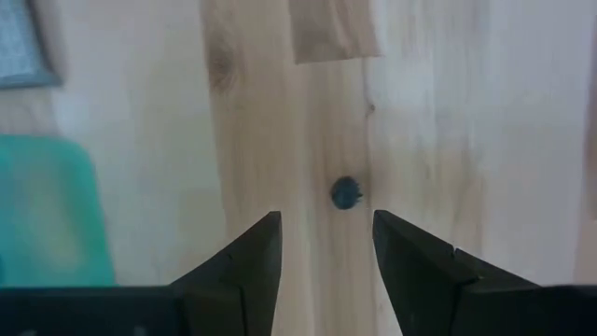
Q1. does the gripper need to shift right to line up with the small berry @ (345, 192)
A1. Yes.

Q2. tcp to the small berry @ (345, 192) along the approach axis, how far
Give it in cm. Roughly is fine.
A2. 4 cm.

